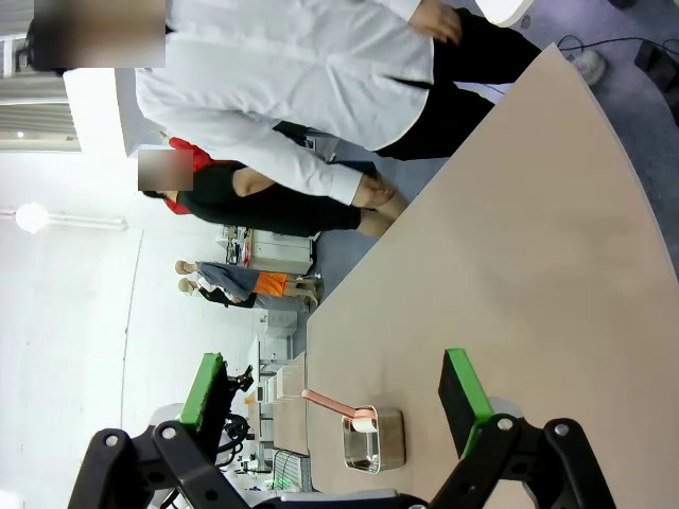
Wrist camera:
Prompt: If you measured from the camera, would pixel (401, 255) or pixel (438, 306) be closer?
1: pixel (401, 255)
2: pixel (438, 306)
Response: 2: pixel (438, 306)

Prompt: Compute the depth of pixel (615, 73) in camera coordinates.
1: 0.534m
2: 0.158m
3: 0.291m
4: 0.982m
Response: 4: 0.982m

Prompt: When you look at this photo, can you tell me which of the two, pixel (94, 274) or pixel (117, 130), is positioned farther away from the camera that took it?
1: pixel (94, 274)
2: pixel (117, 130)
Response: 1: pixel (94, 274)

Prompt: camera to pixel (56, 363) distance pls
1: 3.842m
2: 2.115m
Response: 1: 3.842m

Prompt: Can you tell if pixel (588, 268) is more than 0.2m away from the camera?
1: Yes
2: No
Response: 1: Yes

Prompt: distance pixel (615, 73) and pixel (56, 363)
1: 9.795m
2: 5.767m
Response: 2: 5.767m

